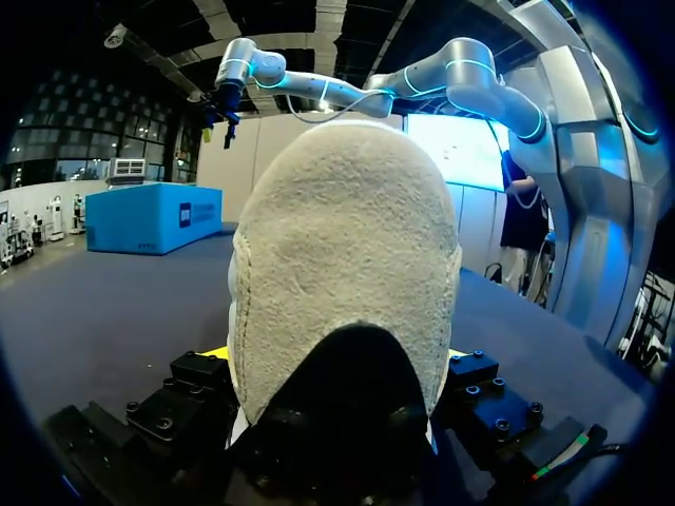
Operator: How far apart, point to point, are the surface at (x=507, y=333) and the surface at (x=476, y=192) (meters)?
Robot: about 2.503 meters
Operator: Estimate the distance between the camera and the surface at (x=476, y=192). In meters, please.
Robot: about 2.078 meters
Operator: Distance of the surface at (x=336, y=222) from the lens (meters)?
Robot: about 0.056 meters
